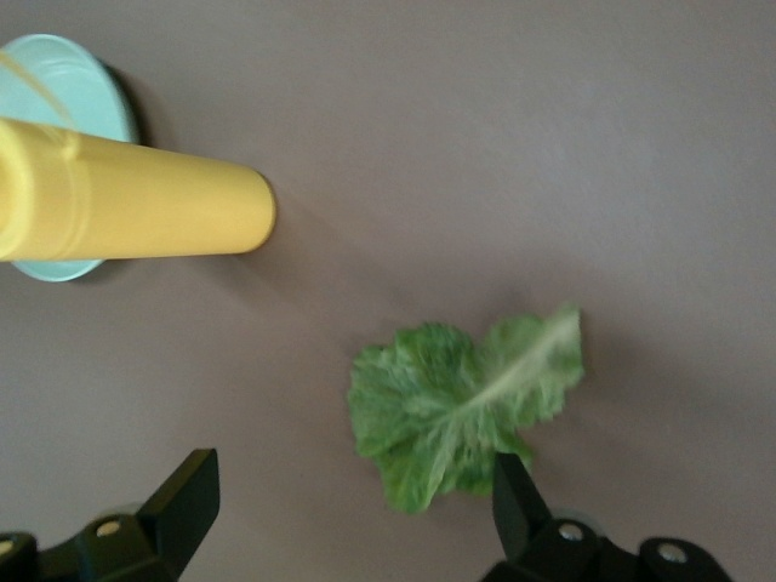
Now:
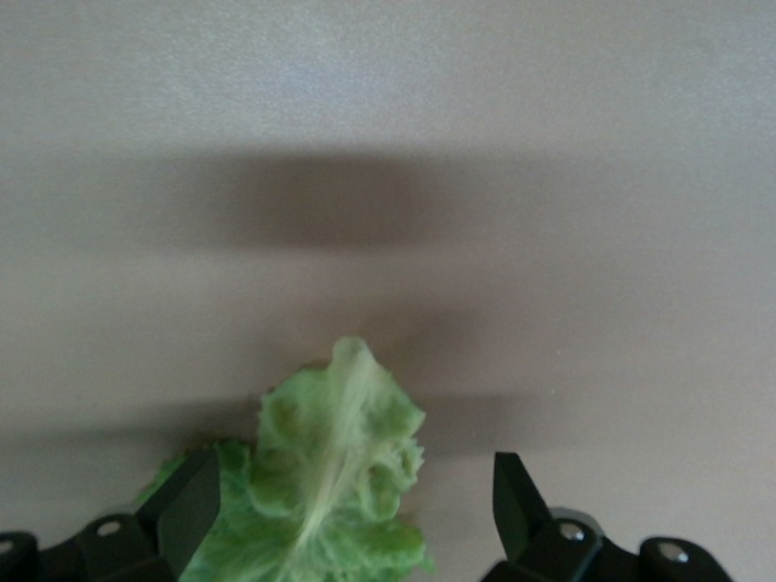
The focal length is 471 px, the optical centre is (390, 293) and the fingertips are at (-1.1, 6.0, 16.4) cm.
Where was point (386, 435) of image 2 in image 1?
[556, 371]
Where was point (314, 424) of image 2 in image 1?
[519, 344]
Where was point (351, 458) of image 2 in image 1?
[530, 369]
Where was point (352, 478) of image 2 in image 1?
[519, 384]
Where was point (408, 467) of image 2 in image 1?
[550, 405]
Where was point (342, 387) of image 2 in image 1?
[550, 326]
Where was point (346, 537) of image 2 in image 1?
[492, 421]
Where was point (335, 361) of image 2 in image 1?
[553, 314]
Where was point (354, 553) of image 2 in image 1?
[491, 434]
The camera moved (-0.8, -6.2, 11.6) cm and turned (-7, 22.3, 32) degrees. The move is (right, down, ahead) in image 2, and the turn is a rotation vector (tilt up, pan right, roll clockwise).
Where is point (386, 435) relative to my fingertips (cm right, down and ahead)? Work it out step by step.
Match in image 1: (556, 371)
Lens distortion: small
Corrected for the turn = (556, 371) rotated by (7, -22.3, -32) degrees = (374, 267)
Shift in y = 267 - 435 = -168 px
Pixels from centre = 267 - 293 = -26 px
Depth = (focal length · move down - pixels from centre · move ahead) / shift = (471 · (-6.2) - (-26) · 11.6) / (-168) = (-2920.2 - (-301.6)) / (-168) = -2618.6 / (-168) = 15.6 cm
Right of the camera = (x - centre x) · depth / focal length = (386 - 390) · 15.6 / 471 = -0.1 cm
Down from the camera = (y - centre y) · depth / focal length = (435 - 293) · 15.6 / 471 = 4.7 cm
Offset = (right, down, depth) - fingertips = (-0.1, 4.7, 15.6) - (-1.1, 6.0, 16.4) = (1.0, -1.3, -0.8) cm
Would the fingertips close on that exact spot? maybe
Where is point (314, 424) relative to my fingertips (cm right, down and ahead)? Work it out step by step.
Match in image 1: (519, 344)
Lens distortion: small
Corrected for the turn = (519, 344) rotated by (7, -22.3, -32) degrees = (333, 264)
Shift in y = 264 - 424 = -160 px
Pixels from centre = 264 - 293 = -29 px
Depth = (focal length · move down - pixels from centre · move ahead) / shift = (471 · (-6.2) - (-29) · 11.6) / (-160) = (-2920.2 - (-336.4)) / (-160) = -2583.8 / (-160) = 16.1 cm
Right of the camera = (x - centre x) · depth / focal length = (314 - 390) · 16.1 / 471 = -2.6 cm
Down from the camera = (y - centre y) · depth / focal length = (424 - 293) · 16.1 / 471 = 4.5 cm
Offset = (right, down, depth) - fingertips = (-2.6, 4.5, 16.1) - (-1.1, 6.0, 16.4) = (-1.5, -1.5, -0.3) cm
Would the fingertips close on that exact spot? maybe
